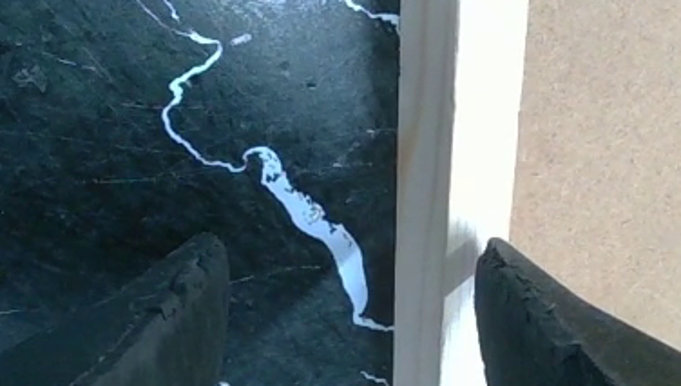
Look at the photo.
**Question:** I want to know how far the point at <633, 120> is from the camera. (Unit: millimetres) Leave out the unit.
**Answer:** 170

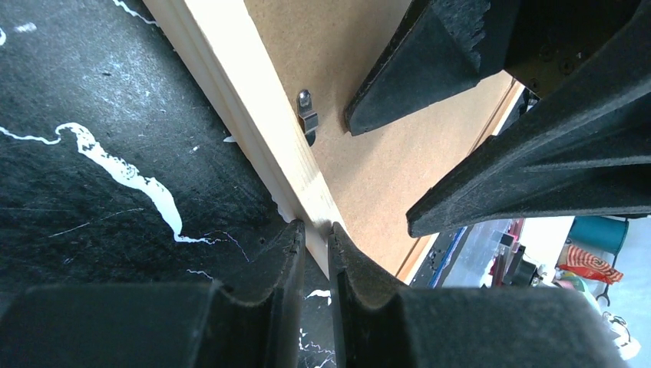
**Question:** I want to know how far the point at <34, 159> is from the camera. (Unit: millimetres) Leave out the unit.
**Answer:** 77

